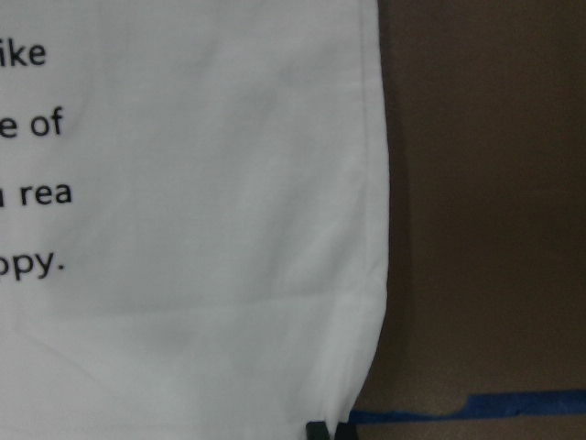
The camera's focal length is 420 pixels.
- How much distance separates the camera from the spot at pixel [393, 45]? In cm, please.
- about 14.0cm
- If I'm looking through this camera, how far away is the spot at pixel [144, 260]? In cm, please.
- about 14.6cm
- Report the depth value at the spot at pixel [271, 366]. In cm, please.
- about 15.2cm
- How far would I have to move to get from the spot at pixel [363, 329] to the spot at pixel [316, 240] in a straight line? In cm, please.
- about 3.5cm
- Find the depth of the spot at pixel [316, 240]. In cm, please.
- about 14.6cm
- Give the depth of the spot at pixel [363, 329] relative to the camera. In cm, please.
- about 14.8cm
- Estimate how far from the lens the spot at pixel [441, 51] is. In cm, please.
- about 14.1cm
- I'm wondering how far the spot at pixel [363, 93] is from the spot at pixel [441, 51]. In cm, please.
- about 3.0cm
